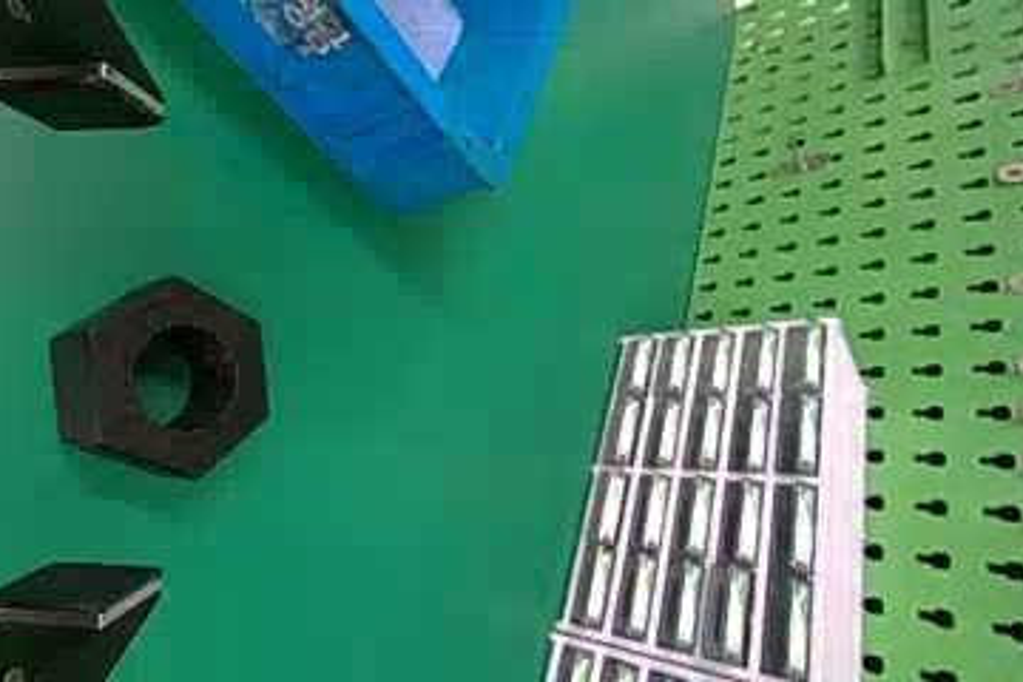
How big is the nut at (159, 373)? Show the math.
True size ≈ 9.0 cm
Edge pixels: (159, 279), (159, 473)
Size in the image = 473 − 279 = 194 px
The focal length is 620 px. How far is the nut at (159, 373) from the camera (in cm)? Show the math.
Depth = focal length × true size / size in the image = 620 × 9.0 / 194 = 28.8 cm
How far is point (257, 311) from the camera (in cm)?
37.3
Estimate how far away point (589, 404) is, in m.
0.655
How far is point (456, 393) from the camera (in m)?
0.501
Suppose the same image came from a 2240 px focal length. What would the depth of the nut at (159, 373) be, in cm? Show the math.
Depth = focal length × true size / size in the image = 2240 × 9.0 / 194 = 103.9 cm
